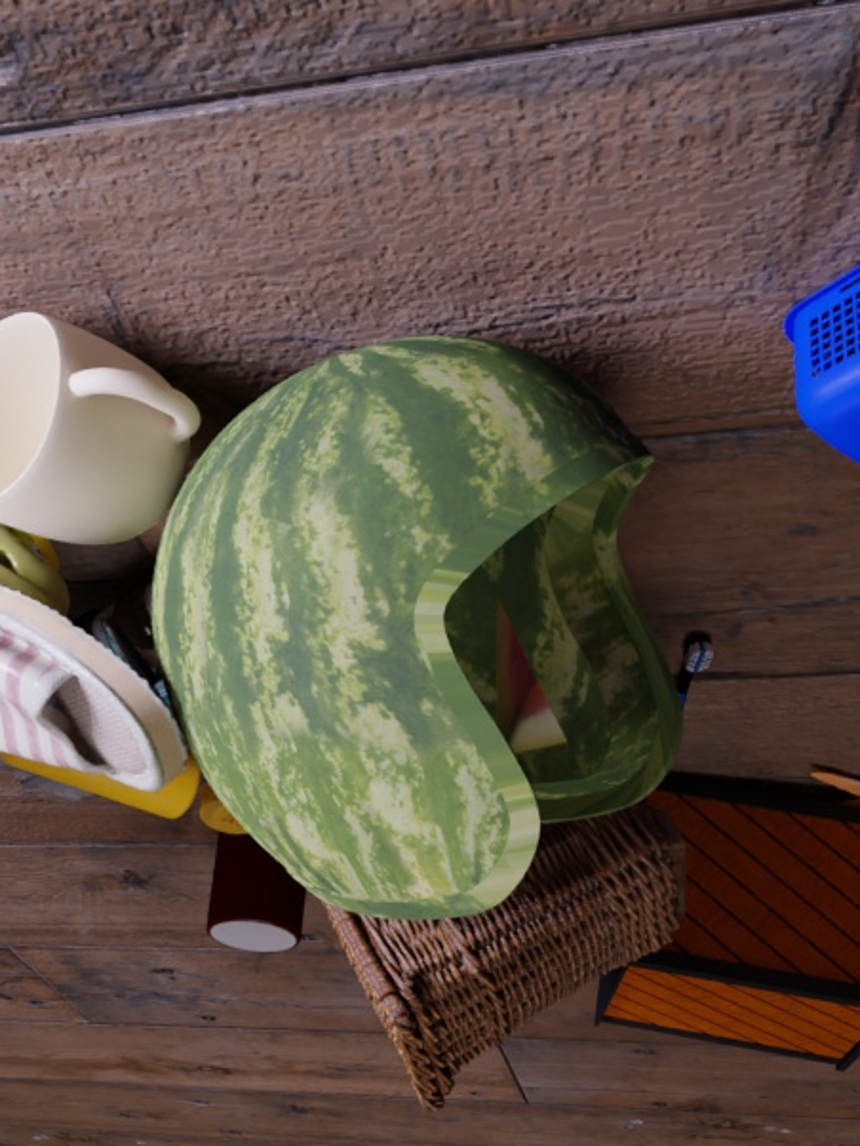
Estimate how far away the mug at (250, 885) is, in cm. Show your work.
Opposite edges: (245, 834), (245, 950)
Real size: about 9.1 cm
Size in pixels = 950 - 834 = 116 px
Focal length: about 1750 px
Depth = focal length * real size / size in pixels = 1750 * 9.1 / 116 = 137.3 cm
